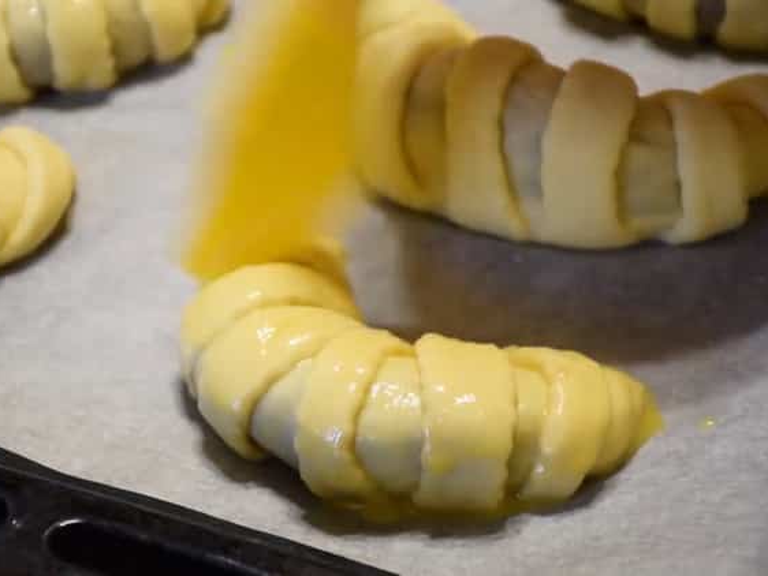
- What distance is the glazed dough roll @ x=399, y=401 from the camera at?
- ~391 mm
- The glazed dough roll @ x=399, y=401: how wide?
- ~39 mm
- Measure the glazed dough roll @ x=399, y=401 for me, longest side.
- ~105 mm
